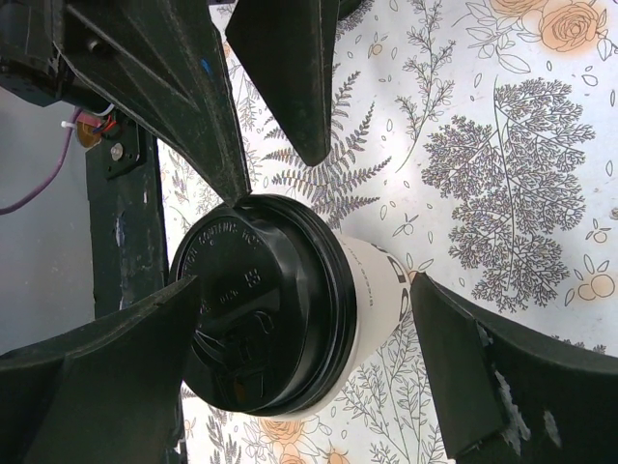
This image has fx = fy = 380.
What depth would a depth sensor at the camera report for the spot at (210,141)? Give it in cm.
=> Roughly 13.0 centimeters.
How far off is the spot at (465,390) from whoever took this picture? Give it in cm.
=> Roughly 9.8 centimeters.
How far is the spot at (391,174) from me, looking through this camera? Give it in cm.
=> Roughly 25.5 centimeters.
